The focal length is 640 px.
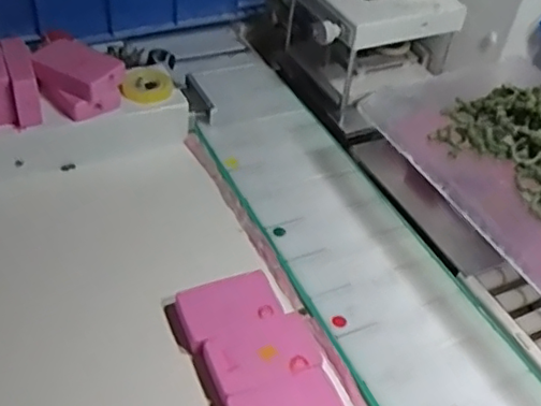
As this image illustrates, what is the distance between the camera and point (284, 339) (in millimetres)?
433

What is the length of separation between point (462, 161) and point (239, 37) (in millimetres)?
381

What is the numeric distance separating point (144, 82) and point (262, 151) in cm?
12.4

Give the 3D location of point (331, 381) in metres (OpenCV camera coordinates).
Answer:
(0.039, 0.115, 0.415)

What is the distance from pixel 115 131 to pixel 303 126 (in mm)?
180

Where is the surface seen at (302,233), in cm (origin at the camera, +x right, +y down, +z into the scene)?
(2.5, 2.5, 51.7)

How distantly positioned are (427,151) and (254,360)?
196 millimetres

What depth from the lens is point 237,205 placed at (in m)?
0.546

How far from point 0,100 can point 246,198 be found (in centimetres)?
20.8

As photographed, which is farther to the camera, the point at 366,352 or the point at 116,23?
the point at 116,23

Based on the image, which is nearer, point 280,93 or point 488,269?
point 488,269

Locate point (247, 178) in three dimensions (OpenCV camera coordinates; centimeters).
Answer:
(-2.0, -2.1, 56.2)

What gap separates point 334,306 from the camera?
0.469 meters

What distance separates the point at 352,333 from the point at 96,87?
10.98 inches

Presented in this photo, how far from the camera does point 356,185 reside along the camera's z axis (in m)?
0.576

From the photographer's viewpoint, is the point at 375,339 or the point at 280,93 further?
the point at 280,93

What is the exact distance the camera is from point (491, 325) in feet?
1.558

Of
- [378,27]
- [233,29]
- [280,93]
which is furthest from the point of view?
[233,29]

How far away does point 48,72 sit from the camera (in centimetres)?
52.2

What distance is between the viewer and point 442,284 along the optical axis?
49.8 cm

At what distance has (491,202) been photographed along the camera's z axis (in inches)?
17.20

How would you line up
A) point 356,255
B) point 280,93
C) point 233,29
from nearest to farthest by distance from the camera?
1. point 356,255
2. point 280,93
3. point 233,29

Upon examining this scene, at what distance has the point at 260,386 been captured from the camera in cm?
41.0
